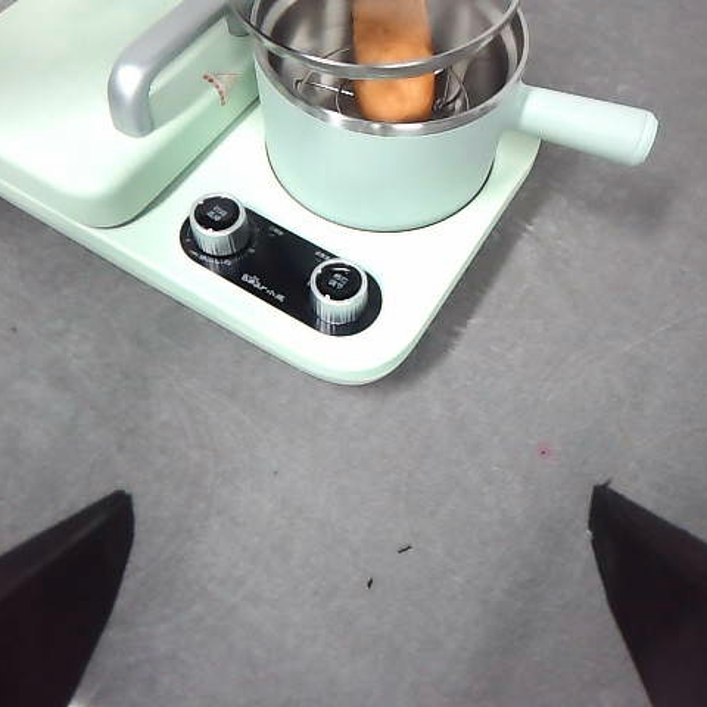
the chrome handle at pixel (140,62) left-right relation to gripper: Left.
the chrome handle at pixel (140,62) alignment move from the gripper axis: Left: 12 centimetres; up: 9 centimetres.
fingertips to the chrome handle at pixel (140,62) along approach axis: 30 centimetres.
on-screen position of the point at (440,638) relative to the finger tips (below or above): Below.
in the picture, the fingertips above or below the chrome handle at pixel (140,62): Below.
